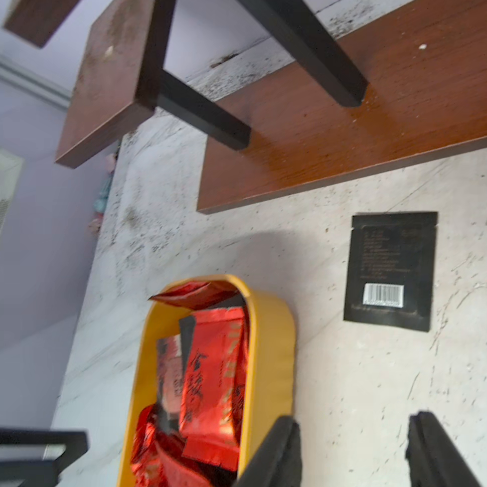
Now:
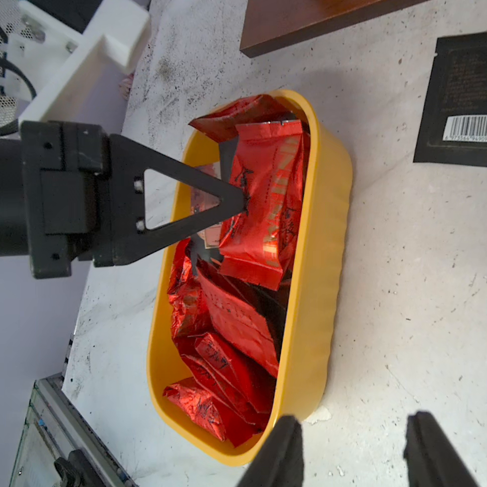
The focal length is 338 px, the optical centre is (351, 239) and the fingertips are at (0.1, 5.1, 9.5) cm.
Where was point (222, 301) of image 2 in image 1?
[180, 475]
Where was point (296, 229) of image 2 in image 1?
[244, 399]
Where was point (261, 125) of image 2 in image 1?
[211, 311]
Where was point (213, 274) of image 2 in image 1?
[174, 450]
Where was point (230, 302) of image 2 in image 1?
[188, 476]
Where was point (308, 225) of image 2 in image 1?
[253, 390]
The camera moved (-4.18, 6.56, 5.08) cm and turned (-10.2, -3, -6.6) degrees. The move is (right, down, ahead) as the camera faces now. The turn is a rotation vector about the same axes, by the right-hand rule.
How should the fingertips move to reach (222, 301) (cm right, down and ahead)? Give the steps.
In image 1: (180, 475)
Lens distortion: small, but non-square pixels can throw off triangulation
Depth ≈ 24.0 cm
Right of the camera ≈ -9.2 cm
Down from the camera ≈ 4.1 cm
Offset = (right, down, depth) - fingertips = (-9.2, 4.1, 24.0) - (0.1, 5.1, 9.5) = (-9.3, -1.0, 14.5) cm
Between the fingers? no
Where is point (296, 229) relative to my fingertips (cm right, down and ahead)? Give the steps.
In image 1: (244, 399)
Lens distortion: small, but non-square pixels can throw off triangulation
Depth ≈ 22.5 cm
Right of the camera = (x - centre x) × depth / focal length = (296 - 351) × 22.5 / 338 = -3.7 cm
Down from the camera = (y - centre y) × depth / focal length = (229 - 239) × 22.5 / 338 = -0.7 cm
Offset = (right, down, depth) - fingertips = (-3.7, -0.7, 22.5) - (0.1, 5.1, 9.5) = (-3.8, -5.8, 13.0) cm
Between the fingers? no
